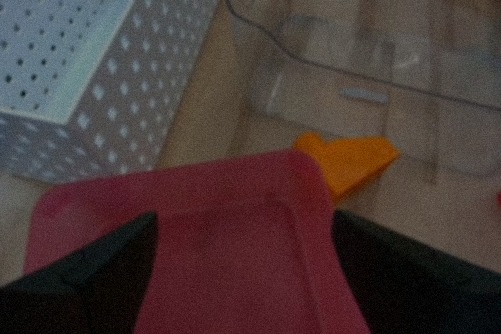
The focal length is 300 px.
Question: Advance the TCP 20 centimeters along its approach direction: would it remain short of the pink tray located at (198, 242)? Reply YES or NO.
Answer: NO

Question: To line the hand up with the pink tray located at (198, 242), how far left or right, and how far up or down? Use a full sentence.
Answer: Lining the jaws up with the pink tray located at (198, 242) requires a translation of 2.8 centimeters to the left and 8.1 centimeters down.

